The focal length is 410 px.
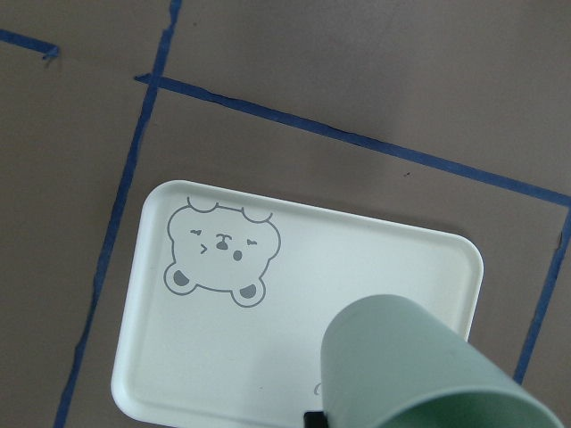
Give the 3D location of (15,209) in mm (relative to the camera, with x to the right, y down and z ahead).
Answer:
(-246, -2, 373)

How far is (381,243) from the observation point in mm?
379

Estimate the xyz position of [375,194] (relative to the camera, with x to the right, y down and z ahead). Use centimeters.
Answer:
(8.1, -1.6, 37.8)

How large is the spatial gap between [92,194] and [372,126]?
0.857 feet

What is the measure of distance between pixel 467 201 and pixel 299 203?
0.156 m

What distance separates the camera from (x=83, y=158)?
1.218 feet

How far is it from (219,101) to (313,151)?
95 millimetres

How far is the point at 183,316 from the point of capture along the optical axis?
1.245 feet

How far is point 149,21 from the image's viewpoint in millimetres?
365

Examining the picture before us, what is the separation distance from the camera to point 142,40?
366 mm

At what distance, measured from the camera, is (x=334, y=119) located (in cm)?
37.3

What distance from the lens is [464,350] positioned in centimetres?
16.8

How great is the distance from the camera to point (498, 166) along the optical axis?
1.242 ft

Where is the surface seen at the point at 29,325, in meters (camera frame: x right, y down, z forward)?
(-0.237, 0.104, 0.380)

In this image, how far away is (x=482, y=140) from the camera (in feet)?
1.237

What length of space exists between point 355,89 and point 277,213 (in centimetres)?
13.2

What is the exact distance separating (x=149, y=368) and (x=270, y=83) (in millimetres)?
284

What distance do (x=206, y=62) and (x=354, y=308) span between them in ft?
0.885
